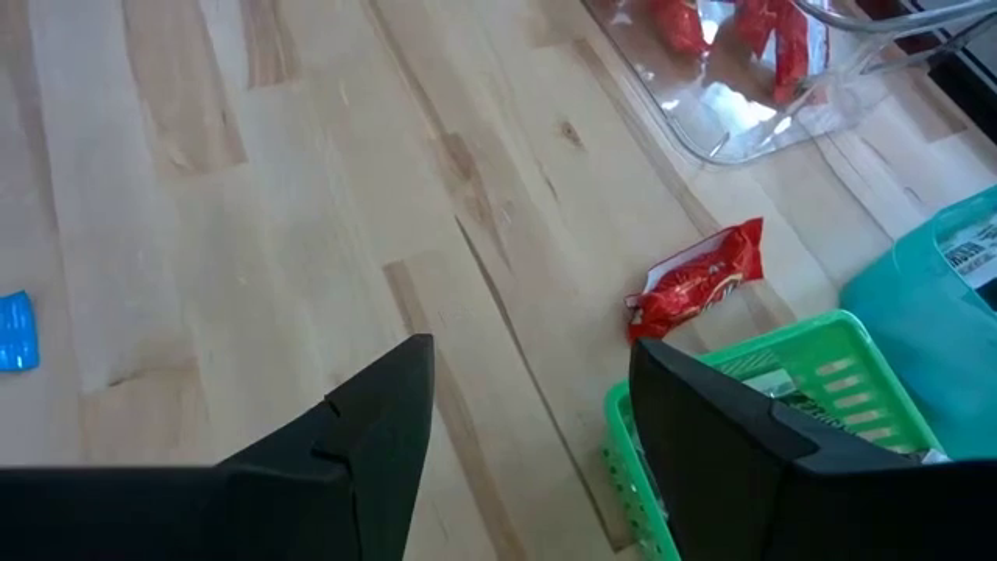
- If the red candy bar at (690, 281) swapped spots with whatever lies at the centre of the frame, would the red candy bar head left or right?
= left
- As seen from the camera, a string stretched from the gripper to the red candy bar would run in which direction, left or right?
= right
